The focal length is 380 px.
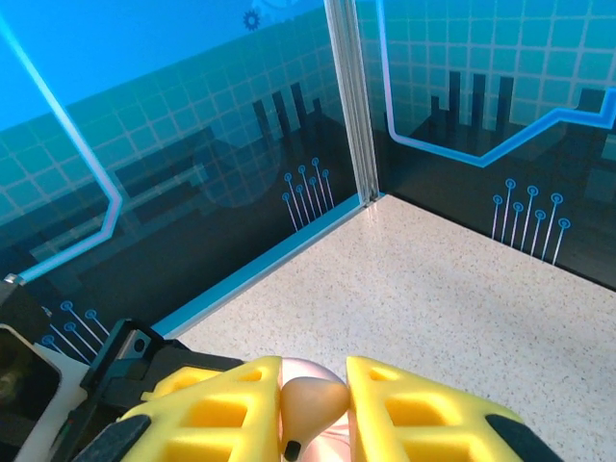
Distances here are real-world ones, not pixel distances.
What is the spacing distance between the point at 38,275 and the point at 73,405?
0.542 meters

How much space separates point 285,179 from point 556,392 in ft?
1.900

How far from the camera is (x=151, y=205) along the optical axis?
0.647 m

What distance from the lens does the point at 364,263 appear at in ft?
2.393

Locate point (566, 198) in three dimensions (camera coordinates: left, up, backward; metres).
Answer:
(-0.384, 0.054, -0.557)

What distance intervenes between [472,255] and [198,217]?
51.0cm

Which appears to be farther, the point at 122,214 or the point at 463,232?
the point at 463,232

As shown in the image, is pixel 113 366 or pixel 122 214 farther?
pixel 122 214

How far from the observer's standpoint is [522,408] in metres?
0.468

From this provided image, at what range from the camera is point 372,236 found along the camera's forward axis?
0.786 metres

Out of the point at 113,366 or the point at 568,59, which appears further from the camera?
the point at 568,59

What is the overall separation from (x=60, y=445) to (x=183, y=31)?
59.1cm

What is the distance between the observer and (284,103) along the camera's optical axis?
28.39 inches

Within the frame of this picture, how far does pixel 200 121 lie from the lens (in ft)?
2.104

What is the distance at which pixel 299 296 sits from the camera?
0.699 metres

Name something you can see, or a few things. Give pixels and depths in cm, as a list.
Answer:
- salmon-pink earbud (313, 402): 8.6 cm

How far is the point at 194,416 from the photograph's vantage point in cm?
6.9

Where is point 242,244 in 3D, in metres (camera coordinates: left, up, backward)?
(0.141, -0.021, -0.792)
